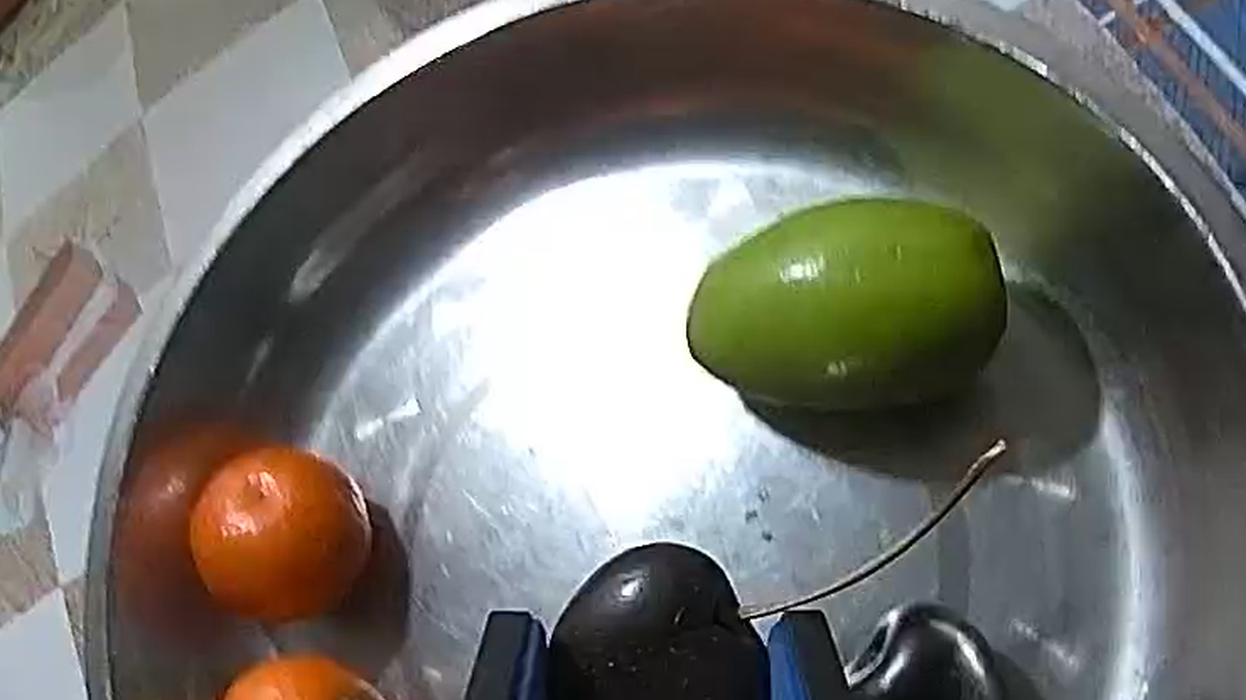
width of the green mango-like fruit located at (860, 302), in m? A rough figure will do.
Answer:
Approximately 0.03 m
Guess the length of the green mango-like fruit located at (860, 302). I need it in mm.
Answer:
Approximately 55 mm
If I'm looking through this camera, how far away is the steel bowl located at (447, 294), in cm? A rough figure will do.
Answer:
Approximately 23 cm
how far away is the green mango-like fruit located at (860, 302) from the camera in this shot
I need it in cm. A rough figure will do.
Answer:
Approximately 16 cm
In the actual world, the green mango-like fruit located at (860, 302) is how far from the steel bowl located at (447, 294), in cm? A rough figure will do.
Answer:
Approximately 10 cm
